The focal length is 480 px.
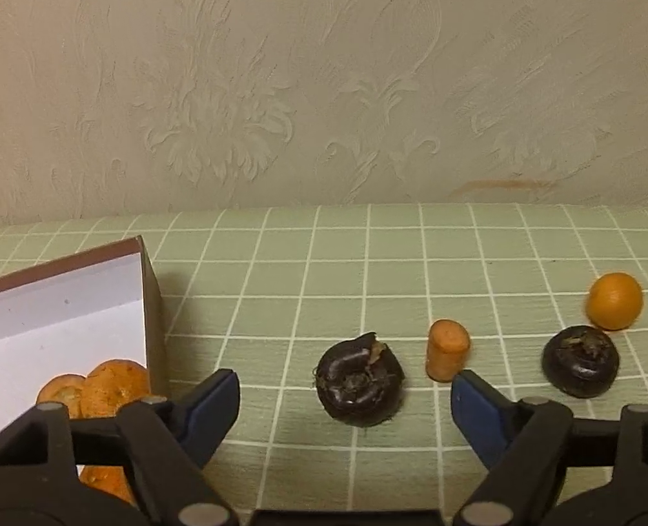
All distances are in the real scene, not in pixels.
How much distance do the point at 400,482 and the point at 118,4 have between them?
0.364 meters

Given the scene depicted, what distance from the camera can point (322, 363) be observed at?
8.14 inches

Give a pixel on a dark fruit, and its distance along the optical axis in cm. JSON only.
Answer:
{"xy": [359, 386], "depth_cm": 19.8}

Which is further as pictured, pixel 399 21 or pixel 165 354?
pixel 399 21

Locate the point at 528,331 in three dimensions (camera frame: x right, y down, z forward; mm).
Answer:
(109, 37, 238)

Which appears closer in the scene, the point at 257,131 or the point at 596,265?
the point at 596,265

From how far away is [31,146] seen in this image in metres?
0.377

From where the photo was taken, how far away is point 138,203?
0.406 meters

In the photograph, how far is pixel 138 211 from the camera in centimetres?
41.1

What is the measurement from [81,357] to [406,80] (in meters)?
0.283

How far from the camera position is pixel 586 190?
13.88 inches

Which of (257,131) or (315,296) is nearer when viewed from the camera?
(315,296)

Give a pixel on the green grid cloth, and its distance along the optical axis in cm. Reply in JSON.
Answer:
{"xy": [488, 253], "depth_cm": 29.6}

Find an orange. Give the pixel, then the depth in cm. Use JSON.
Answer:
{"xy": [614, 301], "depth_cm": 21.8}

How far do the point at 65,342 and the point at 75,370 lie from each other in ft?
0.093

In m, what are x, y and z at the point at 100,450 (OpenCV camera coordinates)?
(-0.047, 0.039, 0.087)

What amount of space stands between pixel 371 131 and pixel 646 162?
0.769 ft

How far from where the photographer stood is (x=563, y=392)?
201mm

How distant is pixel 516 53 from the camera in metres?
0.300

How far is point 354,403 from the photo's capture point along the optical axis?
197 mm
